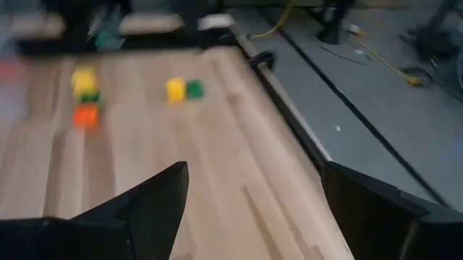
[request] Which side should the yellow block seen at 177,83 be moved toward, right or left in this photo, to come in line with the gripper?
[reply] right
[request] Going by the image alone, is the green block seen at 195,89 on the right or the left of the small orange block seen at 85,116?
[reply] right
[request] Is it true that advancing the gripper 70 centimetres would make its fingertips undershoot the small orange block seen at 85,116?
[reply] No
